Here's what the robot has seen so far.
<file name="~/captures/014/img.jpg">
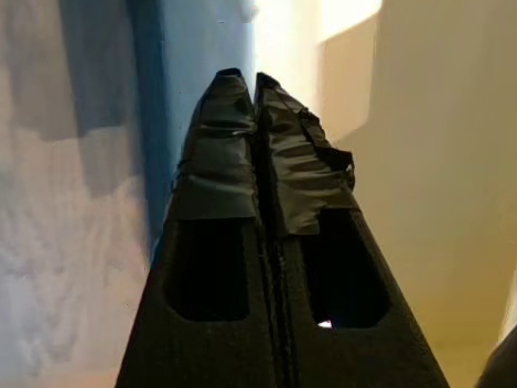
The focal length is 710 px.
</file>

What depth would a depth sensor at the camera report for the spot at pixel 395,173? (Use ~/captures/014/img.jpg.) 14.5 inches.
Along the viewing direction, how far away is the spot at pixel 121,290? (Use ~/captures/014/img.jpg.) It's roughly 29.1 inches from the lens.
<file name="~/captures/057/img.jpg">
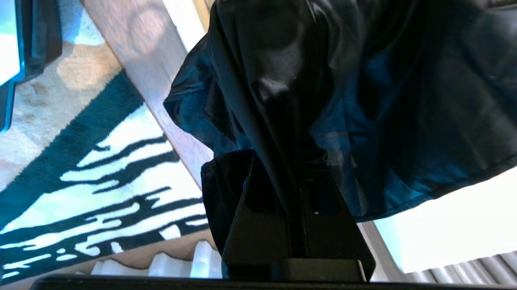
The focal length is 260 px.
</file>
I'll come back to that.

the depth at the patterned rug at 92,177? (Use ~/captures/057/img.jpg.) It's about 30.3 inches away.
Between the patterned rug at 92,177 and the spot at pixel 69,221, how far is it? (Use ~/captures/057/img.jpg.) 9.4 inches or so.
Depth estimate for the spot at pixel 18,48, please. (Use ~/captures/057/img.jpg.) Depth: 14.2 inches.
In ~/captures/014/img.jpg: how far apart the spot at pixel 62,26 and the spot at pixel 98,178 My estimate is 6.0 inches.
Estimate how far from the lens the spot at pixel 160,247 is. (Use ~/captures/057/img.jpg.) It's 38.5 inches away.
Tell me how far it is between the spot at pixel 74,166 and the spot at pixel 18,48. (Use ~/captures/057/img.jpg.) 18.5 inches
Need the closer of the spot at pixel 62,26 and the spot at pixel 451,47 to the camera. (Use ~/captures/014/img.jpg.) The spot at pixel 451,47 is closer to the camera.
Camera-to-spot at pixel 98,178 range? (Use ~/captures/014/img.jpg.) Approximately 26.0 inches.
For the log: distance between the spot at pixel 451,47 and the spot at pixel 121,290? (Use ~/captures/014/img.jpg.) My estimate is 19.9 inches.
